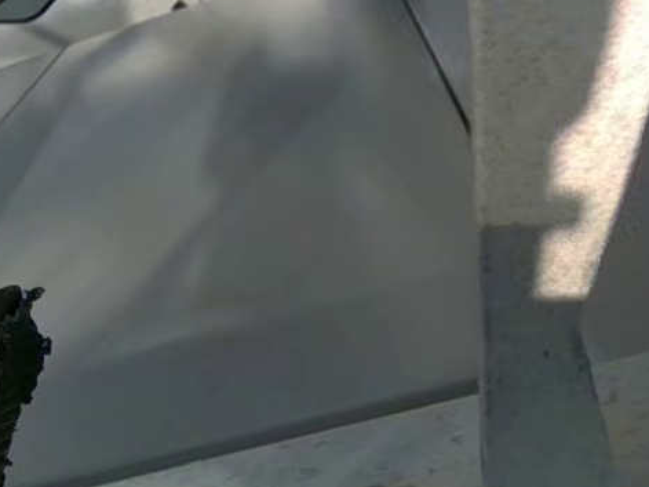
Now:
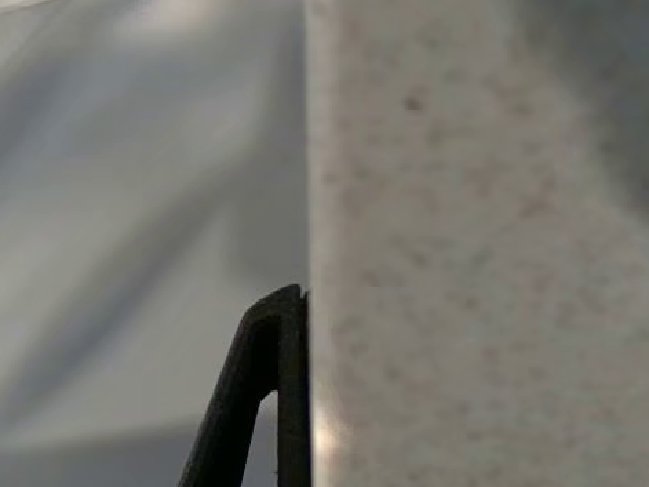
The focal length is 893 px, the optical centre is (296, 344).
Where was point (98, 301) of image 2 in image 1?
[109, 277]
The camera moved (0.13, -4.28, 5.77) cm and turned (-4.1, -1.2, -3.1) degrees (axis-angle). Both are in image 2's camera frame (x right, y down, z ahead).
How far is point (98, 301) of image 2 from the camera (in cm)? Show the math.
Match in image 1: (109, 277)
Lens distortion: small
With the camera's turn undone = (109, 277) rotated by (4.1, 1.2, 3.1) degrees = (133, 203)
Parallax in y = 203 - 301 = -98 px
Pixels from centre = 203 - 344 = -141 px
Depth = (focal length × move down - pixels from centre × move ahead) / parallax = (893 × (-4.28) - (-141) × 5.77) / (-98) = (-3822.04 - (-813.57)) / (-98) = -3008.47 / (-98) = 30.7 cm
